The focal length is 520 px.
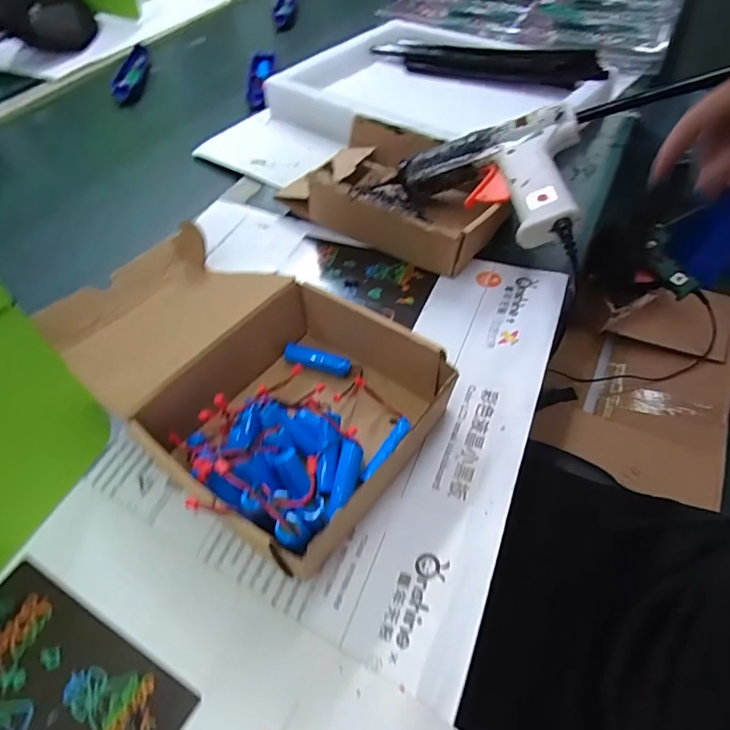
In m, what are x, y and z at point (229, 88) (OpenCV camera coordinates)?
(-0.246, -0.502, 0.948)

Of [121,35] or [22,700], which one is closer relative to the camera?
[22,700]

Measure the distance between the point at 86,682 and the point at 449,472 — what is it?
9.19 inches

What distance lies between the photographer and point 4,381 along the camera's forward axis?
0.392m

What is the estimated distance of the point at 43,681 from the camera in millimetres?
274

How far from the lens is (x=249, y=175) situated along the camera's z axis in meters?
0.582

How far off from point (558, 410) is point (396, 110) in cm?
51.5

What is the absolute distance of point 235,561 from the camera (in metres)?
0.313

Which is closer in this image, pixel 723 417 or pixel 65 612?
pixel 65 612

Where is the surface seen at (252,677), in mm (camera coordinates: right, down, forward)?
(-59, 163, 273)

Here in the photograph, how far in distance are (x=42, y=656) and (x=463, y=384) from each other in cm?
30.5

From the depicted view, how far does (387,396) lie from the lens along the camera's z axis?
400mm

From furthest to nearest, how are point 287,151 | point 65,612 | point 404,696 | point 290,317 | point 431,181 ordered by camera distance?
point 287,151
point 431,181
point 290,317
point 65,612
point 404,696

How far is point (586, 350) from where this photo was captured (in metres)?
0.979

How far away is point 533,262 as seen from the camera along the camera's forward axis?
0.469 meters

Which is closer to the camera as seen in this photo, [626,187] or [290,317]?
[290,317]

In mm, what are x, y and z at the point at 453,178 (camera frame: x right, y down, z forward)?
(84, -177, 497)

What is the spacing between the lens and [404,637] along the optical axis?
282 mm

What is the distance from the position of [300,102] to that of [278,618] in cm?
57.4

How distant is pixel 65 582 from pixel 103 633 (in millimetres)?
41

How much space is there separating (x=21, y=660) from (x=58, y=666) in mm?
22

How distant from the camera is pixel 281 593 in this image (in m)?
0.300

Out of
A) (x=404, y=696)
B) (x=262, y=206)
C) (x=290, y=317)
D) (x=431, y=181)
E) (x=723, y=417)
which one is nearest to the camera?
(x=404, y=696)
